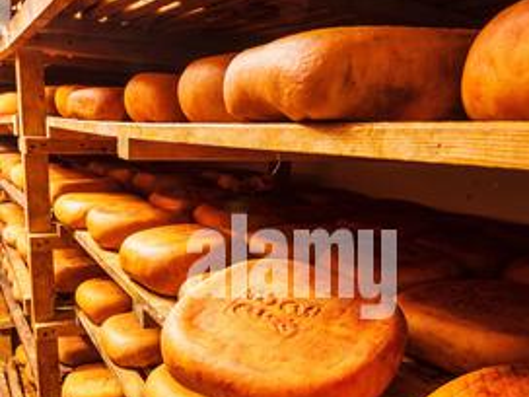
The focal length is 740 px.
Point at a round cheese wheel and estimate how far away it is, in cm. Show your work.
Position in the image: (281, 345)
Endpoints: (166, 322), (395, 372)
Span in the image = sqrt((395 - 166)^2 + (372 - 322)^2) = 234 px
Physical span: about 33.0 cm
Depth = focal length * physical span / span in the image = 740 * 33.0 / 234 = 104.4 cm
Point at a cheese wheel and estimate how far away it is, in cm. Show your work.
Position in the image: (354, 65)
Endpoints: (224, 86), (461, 67)
Span in the image = sqrt((461 - 224)^2 + (86 - 67)^2) = 238 px
Physical span: about 29.7 cm
Depth = focal length * physical span / span in the image = 740 * 29.7 / 238 = 92.3 cm
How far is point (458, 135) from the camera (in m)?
0.761
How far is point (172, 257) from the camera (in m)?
1.484
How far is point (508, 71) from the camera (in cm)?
77.0
